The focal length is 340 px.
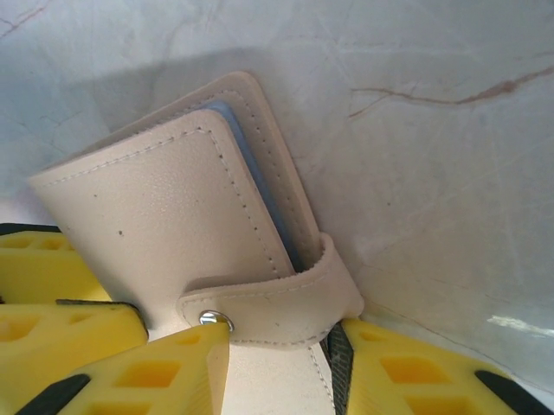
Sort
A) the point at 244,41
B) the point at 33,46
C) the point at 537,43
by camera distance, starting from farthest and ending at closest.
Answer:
1. the point at 33,46
2. the point at 244,41
3. the point at 537,43

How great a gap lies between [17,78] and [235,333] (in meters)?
0.109

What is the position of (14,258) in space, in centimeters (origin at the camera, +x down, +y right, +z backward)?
(1.7, -9.0, -11.7)

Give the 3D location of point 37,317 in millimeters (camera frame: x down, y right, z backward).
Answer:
(29, -63, -90)

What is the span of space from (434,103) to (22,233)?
0.148 m

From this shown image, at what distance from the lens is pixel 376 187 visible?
0.071 meters

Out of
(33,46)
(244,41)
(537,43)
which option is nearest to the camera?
(537,43)

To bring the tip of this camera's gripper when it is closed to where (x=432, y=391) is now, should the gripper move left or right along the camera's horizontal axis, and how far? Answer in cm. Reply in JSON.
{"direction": "right", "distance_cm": 2.6}

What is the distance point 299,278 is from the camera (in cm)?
7.6

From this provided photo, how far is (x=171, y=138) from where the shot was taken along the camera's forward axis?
0.072 m

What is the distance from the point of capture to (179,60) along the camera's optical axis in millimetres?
77

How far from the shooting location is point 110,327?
0.312 ft

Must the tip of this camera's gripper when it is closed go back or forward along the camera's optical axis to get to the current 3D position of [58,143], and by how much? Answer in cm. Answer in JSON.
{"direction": "forward", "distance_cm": 2.9}

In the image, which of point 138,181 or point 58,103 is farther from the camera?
point 58,103

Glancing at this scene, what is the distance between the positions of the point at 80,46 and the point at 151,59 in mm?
25

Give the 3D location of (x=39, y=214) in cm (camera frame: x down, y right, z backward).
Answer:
(0.3, -11.6, -16.7)

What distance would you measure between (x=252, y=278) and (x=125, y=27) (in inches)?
2.65

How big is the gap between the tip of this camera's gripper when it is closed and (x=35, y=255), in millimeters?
91

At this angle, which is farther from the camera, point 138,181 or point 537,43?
point 138,181

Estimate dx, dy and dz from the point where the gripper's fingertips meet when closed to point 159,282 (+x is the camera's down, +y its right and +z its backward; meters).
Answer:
(-0.014, -0.034, -0.005)

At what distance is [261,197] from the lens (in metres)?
0.077

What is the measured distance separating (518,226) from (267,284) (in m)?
0.051

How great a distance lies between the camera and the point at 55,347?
0.082 m

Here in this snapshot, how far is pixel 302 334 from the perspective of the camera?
0.082 meters

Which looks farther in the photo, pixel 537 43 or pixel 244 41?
pixel 244 41

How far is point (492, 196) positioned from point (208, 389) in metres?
0.067

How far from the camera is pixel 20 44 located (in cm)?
10.2
